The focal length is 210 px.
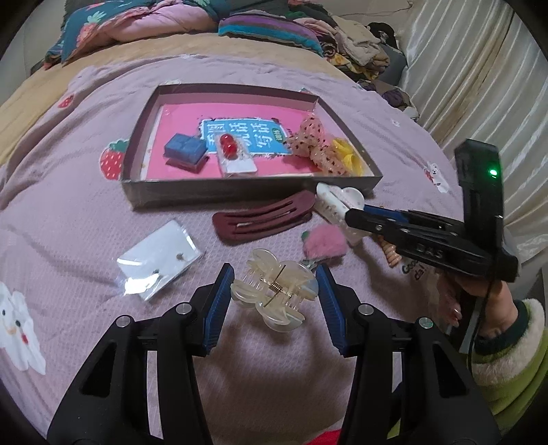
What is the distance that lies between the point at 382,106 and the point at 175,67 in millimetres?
634

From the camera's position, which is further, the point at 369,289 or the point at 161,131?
the point at 161,131

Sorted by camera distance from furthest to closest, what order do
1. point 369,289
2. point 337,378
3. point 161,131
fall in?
1. point 161,131
2. point 369,289
3. point 337,378

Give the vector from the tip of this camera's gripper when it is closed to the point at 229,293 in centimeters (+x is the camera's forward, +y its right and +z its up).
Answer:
(-2.6, -2.3, -0.4)

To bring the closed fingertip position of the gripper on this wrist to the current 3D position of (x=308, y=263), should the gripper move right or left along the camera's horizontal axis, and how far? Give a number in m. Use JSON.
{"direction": "right", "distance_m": 0.031}

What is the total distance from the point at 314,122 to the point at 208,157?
157mm

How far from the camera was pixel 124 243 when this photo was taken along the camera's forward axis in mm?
154

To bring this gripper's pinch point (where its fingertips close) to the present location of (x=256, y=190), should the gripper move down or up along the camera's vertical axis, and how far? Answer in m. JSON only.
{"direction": "up", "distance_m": 0.063}

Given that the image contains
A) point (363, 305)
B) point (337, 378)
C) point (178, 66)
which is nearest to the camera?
point (363, 305)

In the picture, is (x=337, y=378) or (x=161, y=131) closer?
(x=337, y=378)

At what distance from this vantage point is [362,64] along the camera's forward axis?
4.158 ft

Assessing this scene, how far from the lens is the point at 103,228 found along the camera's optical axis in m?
0.154

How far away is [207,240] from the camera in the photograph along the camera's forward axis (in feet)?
0.594

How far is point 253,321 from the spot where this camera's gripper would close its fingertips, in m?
0.055

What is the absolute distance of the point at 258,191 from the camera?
0.680 feet

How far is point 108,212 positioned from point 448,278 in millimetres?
336

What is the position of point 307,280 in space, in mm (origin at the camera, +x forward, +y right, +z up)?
(117, 19, -35)

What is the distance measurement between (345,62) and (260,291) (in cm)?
186.0

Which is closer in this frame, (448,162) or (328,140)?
(328,140)

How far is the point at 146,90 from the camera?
0.291 metres

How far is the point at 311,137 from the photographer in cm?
26.1

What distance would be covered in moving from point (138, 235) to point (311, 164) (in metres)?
0.228

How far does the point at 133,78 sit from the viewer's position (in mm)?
310

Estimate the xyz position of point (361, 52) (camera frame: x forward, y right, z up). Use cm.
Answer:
(119.5, 70.9, 134.6)

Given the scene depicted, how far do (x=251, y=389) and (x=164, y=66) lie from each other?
2.020ft

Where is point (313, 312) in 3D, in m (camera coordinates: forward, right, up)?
(0.170, 0.034, -0.082)

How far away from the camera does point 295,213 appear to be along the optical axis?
21.1 centimetres
